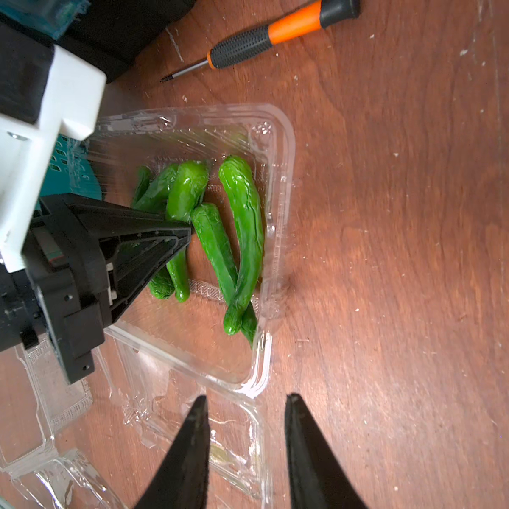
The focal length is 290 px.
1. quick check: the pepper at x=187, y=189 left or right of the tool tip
Left, judging by the image.
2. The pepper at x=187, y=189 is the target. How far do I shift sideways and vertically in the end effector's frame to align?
Shift 0.049 meters to the left and 0.036 meters up.
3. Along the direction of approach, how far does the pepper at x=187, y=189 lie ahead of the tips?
Around 0.133 meters to go.
